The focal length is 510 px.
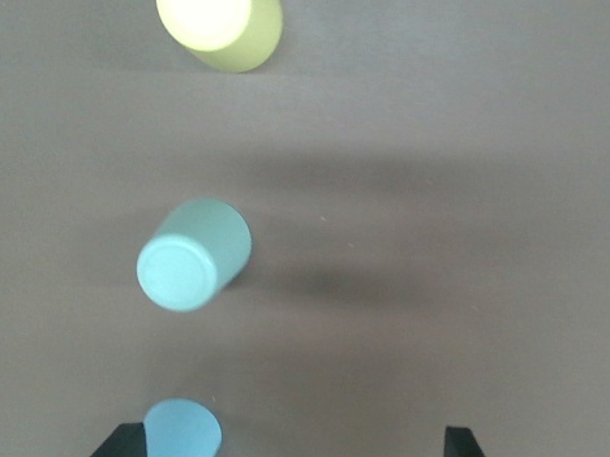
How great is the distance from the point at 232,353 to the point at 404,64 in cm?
28.7

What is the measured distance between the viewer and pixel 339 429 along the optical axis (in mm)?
471

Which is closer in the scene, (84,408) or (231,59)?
(231,59)

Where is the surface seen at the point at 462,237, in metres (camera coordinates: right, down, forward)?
(0.131, 0.008, 0.414)

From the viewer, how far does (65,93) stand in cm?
40.9

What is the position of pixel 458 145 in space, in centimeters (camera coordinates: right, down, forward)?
(12.1, -6.6, 39.6)

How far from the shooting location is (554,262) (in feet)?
1.358

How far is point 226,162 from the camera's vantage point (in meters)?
0.414

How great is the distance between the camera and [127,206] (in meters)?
0.429

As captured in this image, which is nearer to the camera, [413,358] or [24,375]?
[413,358]

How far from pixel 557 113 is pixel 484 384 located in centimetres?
24.4

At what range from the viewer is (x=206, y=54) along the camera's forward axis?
1.081 ft

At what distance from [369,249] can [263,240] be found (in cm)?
8.9

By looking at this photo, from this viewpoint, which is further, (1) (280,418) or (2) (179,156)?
(1) (280,418)

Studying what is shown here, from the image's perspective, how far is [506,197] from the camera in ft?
1.322

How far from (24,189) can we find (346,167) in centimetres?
26.7

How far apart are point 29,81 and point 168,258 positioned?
0.192 meters

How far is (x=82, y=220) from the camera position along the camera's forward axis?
43.6 cm

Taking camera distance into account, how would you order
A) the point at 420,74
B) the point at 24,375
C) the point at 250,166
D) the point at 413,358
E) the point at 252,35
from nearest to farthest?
the point at 252,35 → the point at 420,74 → the point at 250,166 → the point at 413,358 → the point at 24,375

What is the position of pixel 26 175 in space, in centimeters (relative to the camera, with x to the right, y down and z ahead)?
(-22.8, -4.3, 42.8)

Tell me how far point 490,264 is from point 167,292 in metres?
0.261

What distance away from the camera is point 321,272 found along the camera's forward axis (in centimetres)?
43.2

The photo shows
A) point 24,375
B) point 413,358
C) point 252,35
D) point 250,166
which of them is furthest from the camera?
point 24,375
